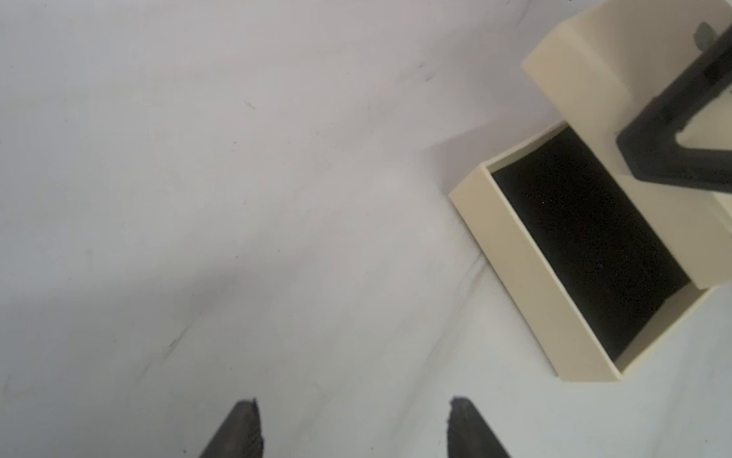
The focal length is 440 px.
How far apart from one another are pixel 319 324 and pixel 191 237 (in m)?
0.059

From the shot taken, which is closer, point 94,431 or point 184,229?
point 94,431

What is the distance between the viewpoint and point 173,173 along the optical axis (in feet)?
0.585

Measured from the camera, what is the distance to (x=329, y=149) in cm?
19.6

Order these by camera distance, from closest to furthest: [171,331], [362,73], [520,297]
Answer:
[171,331], [520,297], [362,73]

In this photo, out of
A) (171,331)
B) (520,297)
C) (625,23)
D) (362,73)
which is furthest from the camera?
(362,73)

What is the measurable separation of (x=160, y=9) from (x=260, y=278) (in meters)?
0.132

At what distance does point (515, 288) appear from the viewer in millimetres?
187

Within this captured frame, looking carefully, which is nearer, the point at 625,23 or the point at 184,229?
the point at 625,23

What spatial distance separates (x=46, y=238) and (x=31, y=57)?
7.9 centimetres

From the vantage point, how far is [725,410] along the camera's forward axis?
0.198m

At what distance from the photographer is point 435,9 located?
236 mm

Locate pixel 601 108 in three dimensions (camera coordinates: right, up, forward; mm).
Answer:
(73, 36, 136)

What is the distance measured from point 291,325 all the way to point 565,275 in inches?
4.45

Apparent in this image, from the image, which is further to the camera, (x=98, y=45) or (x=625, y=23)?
(x=98, y=45)

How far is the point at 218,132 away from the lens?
7.38 inches

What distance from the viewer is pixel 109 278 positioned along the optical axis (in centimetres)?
16.2

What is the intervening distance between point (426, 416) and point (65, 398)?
123 mm

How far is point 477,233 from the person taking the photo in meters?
0.192

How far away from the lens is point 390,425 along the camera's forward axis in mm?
168

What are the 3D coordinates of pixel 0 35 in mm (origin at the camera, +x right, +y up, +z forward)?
(-159, 78, 180)

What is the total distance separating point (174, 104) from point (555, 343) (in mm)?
183

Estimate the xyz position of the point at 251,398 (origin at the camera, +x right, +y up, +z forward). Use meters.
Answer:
(-0.040, -0.054, 0.161)
